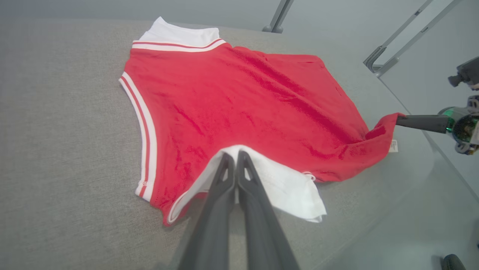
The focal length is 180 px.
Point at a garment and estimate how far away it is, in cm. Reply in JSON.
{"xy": [225, 98], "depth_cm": 27.7}
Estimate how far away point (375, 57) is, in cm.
131.6
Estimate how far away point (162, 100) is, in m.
0.241
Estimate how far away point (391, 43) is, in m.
1.251
